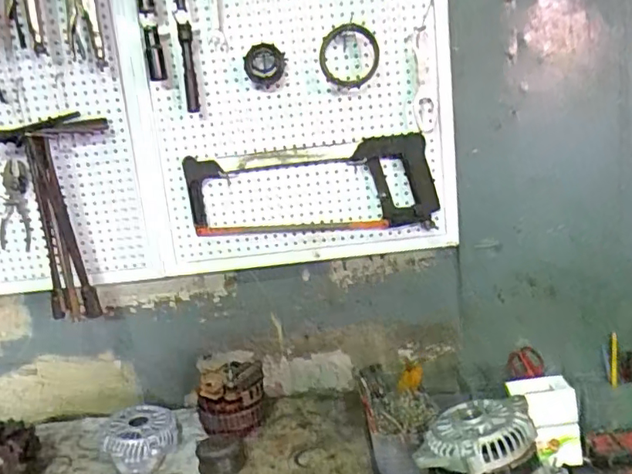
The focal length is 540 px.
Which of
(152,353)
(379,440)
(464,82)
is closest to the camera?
(379,440)

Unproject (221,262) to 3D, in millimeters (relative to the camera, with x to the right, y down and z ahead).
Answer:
(-161, 43, 915)

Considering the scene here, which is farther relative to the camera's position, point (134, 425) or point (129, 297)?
point (129, 297)

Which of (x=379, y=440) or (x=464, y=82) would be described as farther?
(x=464, y=82)

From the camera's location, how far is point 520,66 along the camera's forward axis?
0.888 m

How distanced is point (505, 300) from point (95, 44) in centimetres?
80.8

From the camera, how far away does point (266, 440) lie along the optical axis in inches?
33.29

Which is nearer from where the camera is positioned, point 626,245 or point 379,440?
point 379,440

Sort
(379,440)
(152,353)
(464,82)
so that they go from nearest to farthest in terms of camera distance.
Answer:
(379,440) → (464,82) → (152,353)

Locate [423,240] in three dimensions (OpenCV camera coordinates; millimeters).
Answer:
(181, 6, 925)

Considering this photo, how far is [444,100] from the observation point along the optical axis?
878 mm

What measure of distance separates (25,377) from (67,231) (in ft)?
1.047

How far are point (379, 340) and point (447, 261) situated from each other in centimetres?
19.1

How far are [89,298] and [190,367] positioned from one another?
0.228 metres

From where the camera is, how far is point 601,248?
0.960 metres

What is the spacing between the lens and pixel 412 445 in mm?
784

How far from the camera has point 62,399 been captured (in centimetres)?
100.7

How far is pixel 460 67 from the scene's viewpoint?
2.856ft

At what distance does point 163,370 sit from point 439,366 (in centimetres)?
51.1

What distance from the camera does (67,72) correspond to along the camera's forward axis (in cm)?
87.0

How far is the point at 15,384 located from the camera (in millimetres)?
997

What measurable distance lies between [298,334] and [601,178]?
1.913 feet

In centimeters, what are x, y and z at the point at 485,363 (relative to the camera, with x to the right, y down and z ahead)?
(30.8, 22.9, 99.5)
